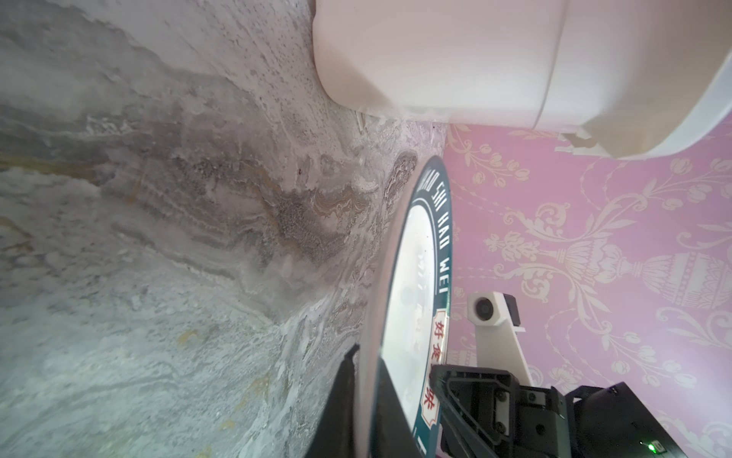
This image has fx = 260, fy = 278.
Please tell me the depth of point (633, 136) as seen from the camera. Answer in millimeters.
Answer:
109 millimeters
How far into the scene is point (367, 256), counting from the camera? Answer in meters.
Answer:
0.29 meters
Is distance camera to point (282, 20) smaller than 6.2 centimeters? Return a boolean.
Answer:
False
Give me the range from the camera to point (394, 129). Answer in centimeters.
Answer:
29 centimeters
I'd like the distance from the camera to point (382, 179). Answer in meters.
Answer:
0.28 meters
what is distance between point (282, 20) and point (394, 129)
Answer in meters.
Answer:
0.17 meters
